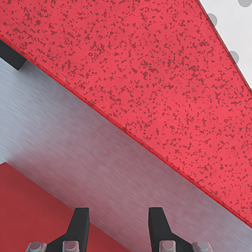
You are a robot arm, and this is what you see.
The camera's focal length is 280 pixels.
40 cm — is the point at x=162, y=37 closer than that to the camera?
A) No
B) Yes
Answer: B
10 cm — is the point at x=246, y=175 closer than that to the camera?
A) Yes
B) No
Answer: B
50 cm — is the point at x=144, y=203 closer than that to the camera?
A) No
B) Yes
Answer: A
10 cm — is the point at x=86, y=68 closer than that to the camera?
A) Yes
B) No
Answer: B
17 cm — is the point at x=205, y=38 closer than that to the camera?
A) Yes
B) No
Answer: B
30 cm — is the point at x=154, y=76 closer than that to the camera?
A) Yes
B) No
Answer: A
